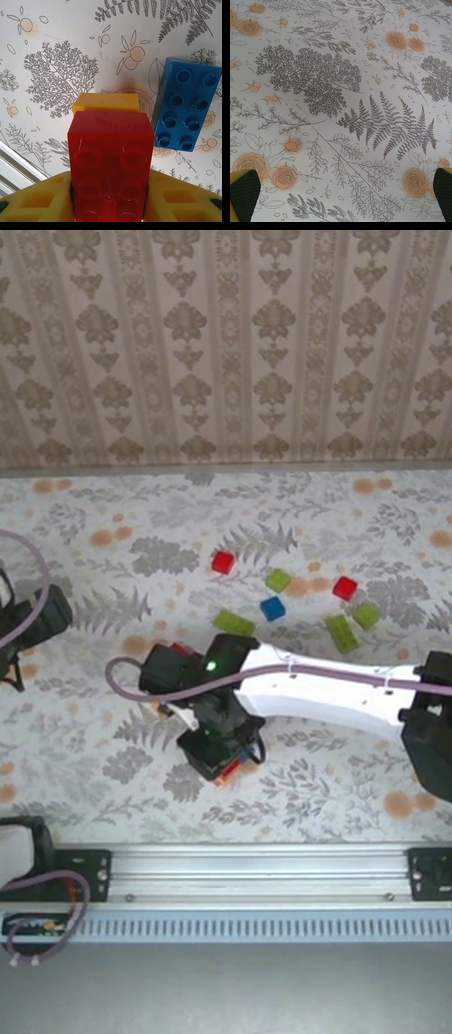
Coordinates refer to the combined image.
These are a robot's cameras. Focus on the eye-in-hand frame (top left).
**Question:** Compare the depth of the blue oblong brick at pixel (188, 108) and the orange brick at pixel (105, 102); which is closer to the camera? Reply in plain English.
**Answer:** Out of the blue oblong brick at pixel (188, 108) and the orange brick at pixel (105, 102), closest to the camera is the orange brick.

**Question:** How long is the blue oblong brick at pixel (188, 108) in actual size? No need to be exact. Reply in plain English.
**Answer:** End to end, the blue oblong brick at pixel (188, 108) spans about 6 cm.

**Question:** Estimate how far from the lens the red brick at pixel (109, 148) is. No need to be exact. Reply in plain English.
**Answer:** Measured from the camera, the red brick at pixel (109, 148) is 7 cm away.

